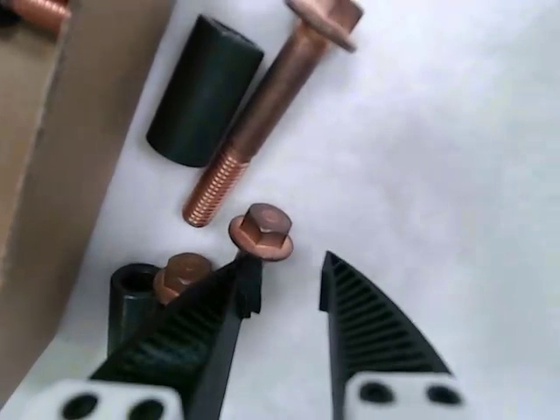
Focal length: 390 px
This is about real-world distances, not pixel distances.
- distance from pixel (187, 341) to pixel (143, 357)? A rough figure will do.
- 10 mm
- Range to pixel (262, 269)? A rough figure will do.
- 134 mm
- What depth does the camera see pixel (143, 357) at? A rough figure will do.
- 87 mm
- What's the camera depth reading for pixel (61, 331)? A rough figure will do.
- 144 mm
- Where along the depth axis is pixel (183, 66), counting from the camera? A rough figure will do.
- 91 mm
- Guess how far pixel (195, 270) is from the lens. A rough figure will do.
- 124 mm
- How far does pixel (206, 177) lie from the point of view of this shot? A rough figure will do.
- 111 mm
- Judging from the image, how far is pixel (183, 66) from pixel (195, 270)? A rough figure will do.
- 62 mm
